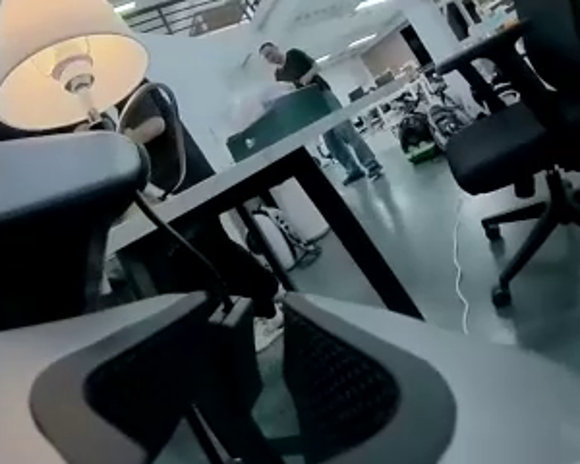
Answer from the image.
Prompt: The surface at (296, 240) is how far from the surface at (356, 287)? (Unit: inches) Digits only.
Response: 27

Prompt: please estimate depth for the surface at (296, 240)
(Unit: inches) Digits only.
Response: 81

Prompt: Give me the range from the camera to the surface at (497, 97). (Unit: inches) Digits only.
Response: 37

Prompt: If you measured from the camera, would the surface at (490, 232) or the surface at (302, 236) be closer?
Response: surface at (490, 232)

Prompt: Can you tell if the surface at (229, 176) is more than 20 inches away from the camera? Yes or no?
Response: No.

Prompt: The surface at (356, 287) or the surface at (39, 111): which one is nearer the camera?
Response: surface at (39, 111)

